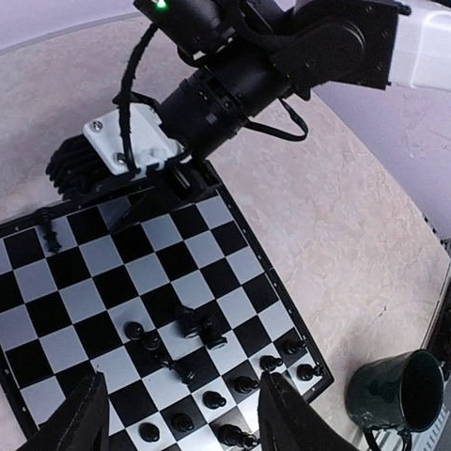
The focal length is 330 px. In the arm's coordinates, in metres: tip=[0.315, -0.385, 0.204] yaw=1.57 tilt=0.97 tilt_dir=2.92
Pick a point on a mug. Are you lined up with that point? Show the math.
Mug: pixel (396, 392)
Where the gripper would land if lowered vertically: (118, 388)
Gap right in the image: about 0.244 m
Gap up in the image: about -0.031 m
Image right, in the arm's axes = (cos(yaw), sin(yaw)) = (cos(1.57), sin(1.57)) = (0.001, 1.000)
Image up, in the arm's axes = (-sin(yaw), cos(yaw)) = (-1.000, 0.001)
Move = gap right * image right + gap up * image up = 0.244 * (0.001, 1.000) + (-0.031) * (-1.000, 0.001) = (0.031, 0.244) m
New position = tip + move = (0.315, -0.385) + (0.031, 0.244) = (0.346, -0.141) m
Length of the move = sqrt(0.031^2 + 0.244^2) = 0.246 m
Lined up (within 0.02 m)? 0.246 >= 0.02, so no
